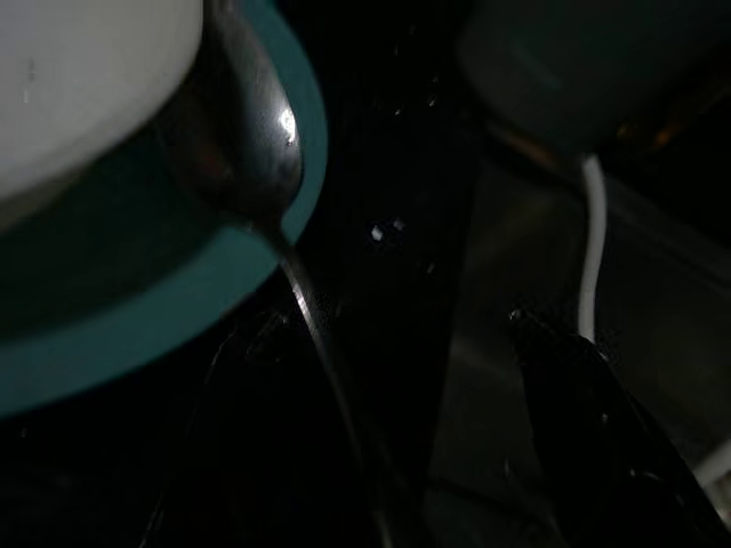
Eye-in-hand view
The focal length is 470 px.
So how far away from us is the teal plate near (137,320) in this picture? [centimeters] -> 11.0 centimeters
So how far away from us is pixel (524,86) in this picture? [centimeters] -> 26.5 centimeters
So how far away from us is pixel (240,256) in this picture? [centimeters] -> 12.6 centimeters
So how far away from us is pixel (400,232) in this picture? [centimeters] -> 19.2 centimeters
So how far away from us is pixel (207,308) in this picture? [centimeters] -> 11.7 centimeters
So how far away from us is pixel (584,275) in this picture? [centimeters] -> 33.4 centimeters
